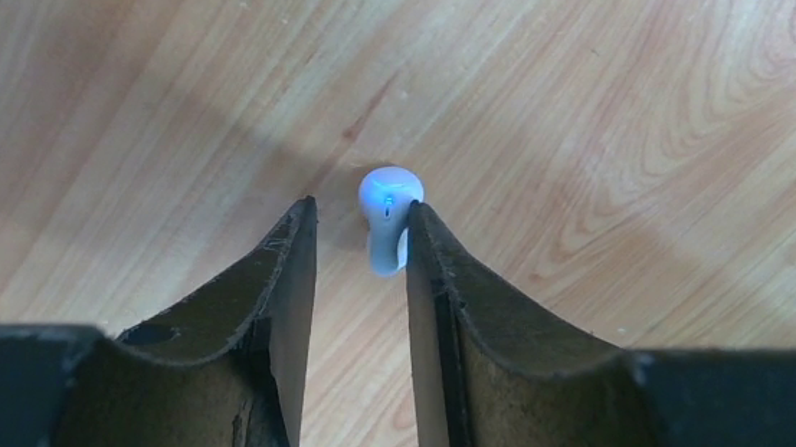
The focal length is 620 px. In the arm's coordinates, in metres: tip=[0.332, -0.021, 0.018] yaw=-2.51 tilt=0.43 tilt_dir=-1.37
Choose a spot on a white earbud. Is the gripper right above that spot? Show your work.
White earbud: at (392, 187)
Going straight down, the gripper lands at: (353, 187)
Offset right in the image ≈ 0.009 m
Offset up in the image ≈ 0.001 m
Image right, in the arm's axes = (cos(yaw), sin(yaw)) = (cos(-2.51), sin(-2.51)) = (-0.807, -0.590)
Image up, in the arm's axes = (-sin(yaw), cos(yaw)) = (0.590, -0.807)
Move = offset right × image right + offset up × image up = 0.009 × (-0.807, -0.590) + 0.001 × (0.590, -0.807) = (-0.007, -0.006) m
Goal = tip + move = (0.332, -0.021) + (-0.007, -0.006) = (0.325, -0.027) m
Length of the move = √((-0.007)² + (-0.006)²) = 0.009 m
Lined up (within 0.02 m)? 0.009 < 0.02, so yes
